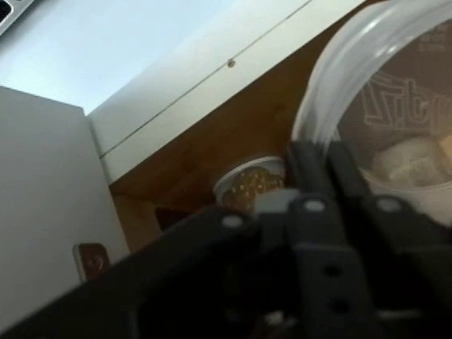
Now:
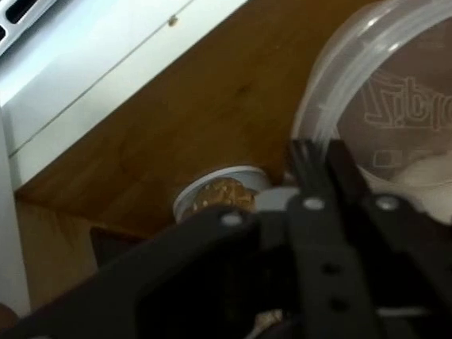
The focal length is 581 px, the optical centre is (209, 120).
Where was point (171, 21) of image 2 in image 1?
[228, 62]
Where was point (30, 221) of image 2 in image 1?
[117, 207]
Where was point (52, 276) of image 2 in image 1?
[139, 248]
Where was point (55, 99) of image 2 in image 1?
[133, 115]
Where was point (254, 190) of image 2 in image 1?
[278, 175]
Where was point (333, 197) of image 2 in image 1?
on the gripper
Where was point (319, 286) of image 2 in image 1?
on the gripper
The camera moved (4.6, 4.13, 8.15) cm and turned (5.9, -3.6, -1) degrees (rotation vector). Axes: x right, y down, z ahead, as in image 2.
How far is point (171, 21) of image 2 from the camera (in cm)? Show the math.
In image 1: (228, 62)
Lens distortion: small
Corrected for the turn = (228, 62) rotated by (-5.9, 3.6, 1) degrees = (265, 123)
Shift in y = 123 - 21 = 102 px
Pixels from centre = 123 - 120 = 3 px
Depth = (focal length * move down - pixels from centre * move ahead) / shift = (581 * 4.13 - 3 * 8.15) / 102 = (2399.53 - 24.45) / 102 = 2375.08 / 102 = 23.3 cm
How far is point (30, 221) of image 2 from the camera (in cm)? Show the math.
In image 1: (117, 207)
Lens distortion: small
Corrected for the turn = (117, 207) rotated by (-5.9, 3.6, 1) degrees = (151, 267)
Shift in x = 151 - 30 = 121 px
Pixels from centre = 151 - 209 = -58 px
Depth = (focal length * move right - pixels from centre * move ahead) / shift = (581 * 4.6 - (-58) * 8.15) / 121 = (2672.6 - (-472.7)) / 121 = 3145.3 / 121 = 26.0 cm
